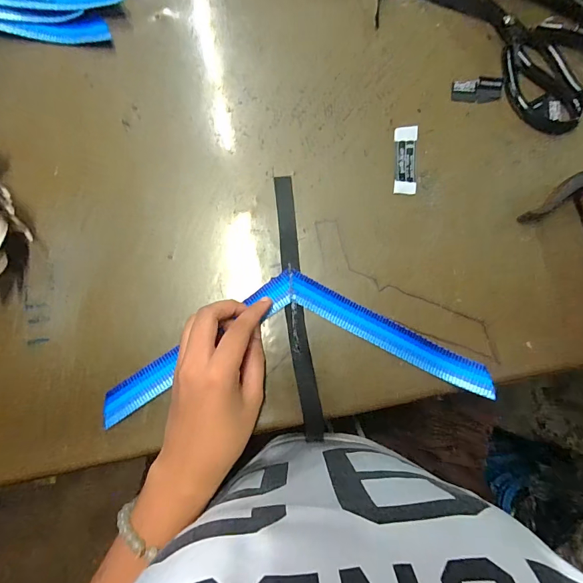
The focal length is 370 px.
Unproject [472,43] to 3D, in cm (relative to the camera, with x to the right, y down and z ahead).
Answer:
(17.8, -24.4, 36.7)

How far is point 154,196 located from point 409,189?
0.750ft

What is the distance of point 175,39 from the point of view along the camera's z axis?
1.147 ft

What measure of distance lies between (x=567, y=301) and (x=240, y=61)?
37.4cm

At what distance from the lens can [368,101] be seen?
1.164ft

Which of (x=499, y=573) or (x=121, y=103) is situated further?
(x=121, y=103)

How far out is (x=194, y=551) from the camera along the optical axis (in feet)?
0.637

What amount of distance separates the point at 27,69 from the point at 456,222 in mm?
412

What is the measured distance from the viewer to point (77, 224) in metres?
0.318

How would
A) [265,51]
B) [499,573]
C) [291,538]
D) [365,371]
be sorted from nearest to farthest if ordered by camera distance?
[499,573] → [291,538] → [365,371] → [265,51]

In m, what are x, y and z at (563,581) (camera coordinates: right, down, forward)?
(0.126, 0.134, 0.173)

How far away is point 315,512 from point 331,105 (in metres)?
0.333

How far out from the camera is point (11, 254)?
0.995 ft

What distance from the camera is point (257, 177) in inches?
13.19

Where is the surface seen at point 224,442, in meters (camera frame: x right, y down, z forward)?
(-0.047, 0.105, 0.259)

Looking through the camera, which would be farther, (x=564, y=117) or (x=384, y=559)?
(x=564, y=117)

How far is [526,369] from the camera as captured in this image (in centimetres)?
32.5

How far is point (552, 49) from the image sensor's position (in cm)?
36.4

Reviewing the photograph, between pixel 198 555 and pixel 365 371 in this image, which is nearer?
pixel 198 555

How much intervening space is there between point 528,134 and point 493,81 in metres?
0.062

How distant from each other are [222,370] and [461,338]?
8.32 inches

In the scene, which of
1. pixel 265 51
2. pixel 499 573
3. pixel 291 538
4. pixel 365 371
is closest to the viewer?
pixel 499 573

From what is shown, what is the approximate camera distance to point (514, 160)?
360mm
